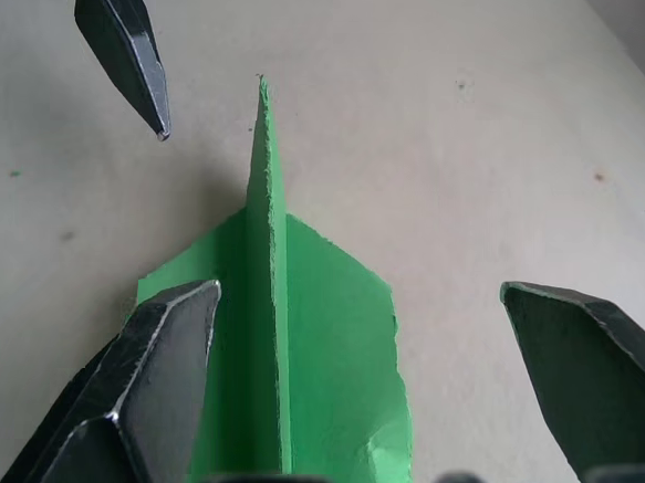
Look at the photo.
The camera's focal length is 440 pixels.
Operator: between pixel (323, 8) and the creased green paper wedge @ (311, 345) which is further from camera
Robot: Pixel (323, 8)
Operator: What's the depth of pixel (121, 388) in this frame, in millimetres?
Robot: 62 millimetres
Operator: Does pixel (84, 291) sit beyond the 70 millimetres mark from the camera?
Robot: Yes
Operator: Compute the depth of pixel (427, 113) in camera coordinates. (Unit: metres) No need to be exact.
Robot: 0.21 metres
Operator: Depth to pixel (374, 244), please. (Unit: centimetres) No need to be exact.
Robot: 18 centimetres
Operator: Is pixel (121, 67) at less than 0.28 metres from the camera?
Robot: Yes
